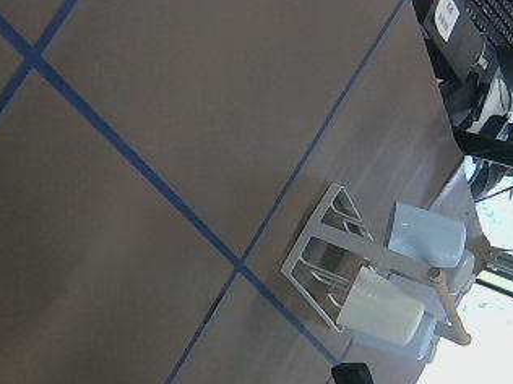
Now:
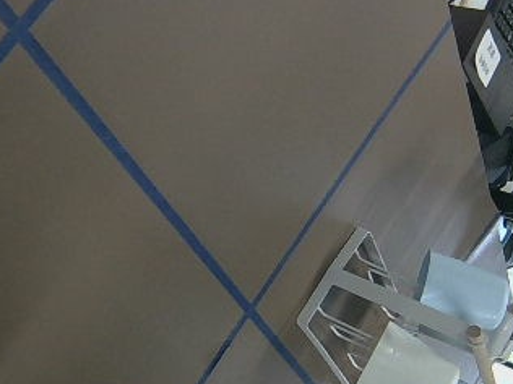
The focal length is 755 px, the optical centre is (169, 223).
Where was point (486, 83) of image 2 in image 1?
[446, 37]
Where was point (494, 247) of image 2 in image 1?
[458, 189]
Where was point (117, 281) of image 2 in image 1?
[125, 252]
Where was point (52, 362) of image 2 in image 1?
[75, 324]
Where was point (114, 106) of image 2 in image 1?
[114, 108]
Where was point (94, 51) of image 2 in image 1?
[95, 65]
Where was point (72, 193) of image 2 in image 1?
[83, 184]
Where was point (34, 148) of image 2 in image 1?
[51, 151]
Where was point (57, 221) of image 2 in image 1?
[72, 208]
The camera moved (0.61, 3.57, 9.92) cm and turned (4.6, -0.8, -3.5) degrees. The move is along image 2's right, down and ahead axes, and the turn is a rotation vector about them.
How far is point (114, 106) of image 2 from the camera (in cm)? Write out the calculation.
Same point in image 1: (114, 108)
Lens distortion: small
With the camera's turn undone = (114, 108) rotated by (-4.6, 0.8, 3.5) degrees = (130, 167)
Shift in y = 167 − 106 = 61 px
Pixels from centre = 167 − 223 = -56 px
Depth = (focal length × move down − pixels from centre × move ahead) ÷ shift = (755 × 3.57 − (-56) × 9.92) ÷ 61 = (2695.35 − (-555.52)) ÷ 61 = 3250.87 ÷ 61 = 53.3 cm
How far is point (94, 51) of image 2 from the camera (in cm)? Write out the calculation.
Same point in image 1: (95, 65)
Lens distortion: small
With the camera's turn undone = (95, 65) rotated by (-4.6, 0.8, 3.5) degrees = (114, 124)
Shift in y = 124 − 51 = 73 px
Pixels from centre = 124 − 223 = -99 px
Depth = (focal length × move down − pixels from centre × move ahead) ÷ shift = (755 × 3.57 − (-99) × 9.92) ÷ 73 = (2695.35 − (-982.08)) ÷ 73 = 3677.43 ÷ 73 = 50.4 cm
